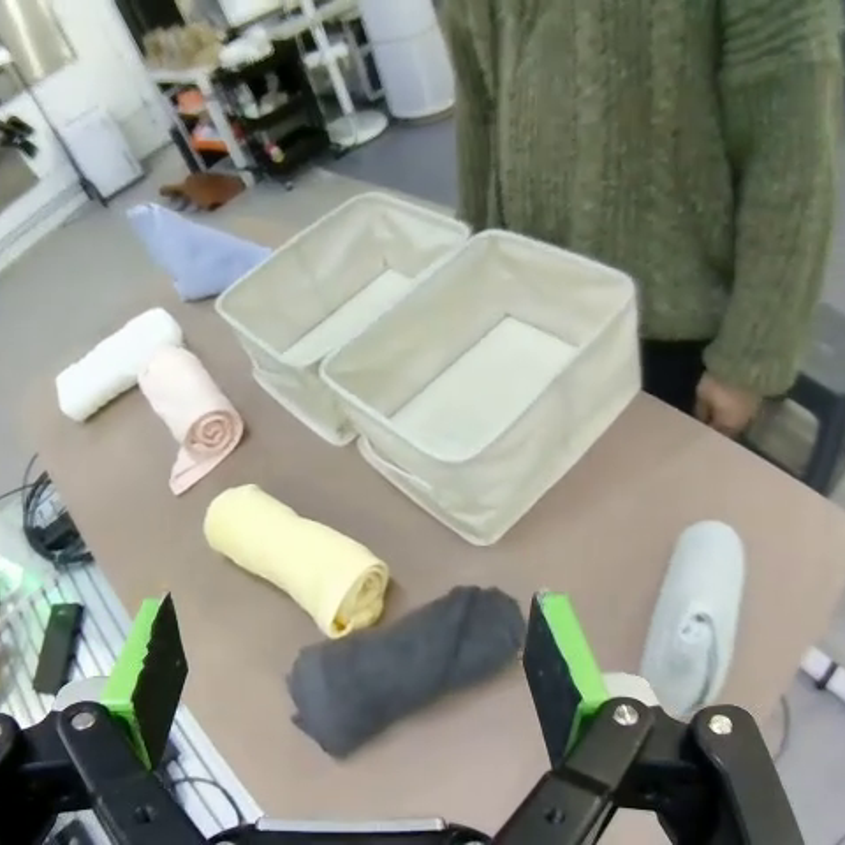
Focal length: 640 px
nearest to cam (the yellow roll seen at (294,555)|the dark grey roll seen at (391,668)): dark grey roll
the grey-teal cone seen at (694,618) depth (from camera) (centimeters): 33
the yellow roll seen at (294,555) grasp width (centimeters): 8
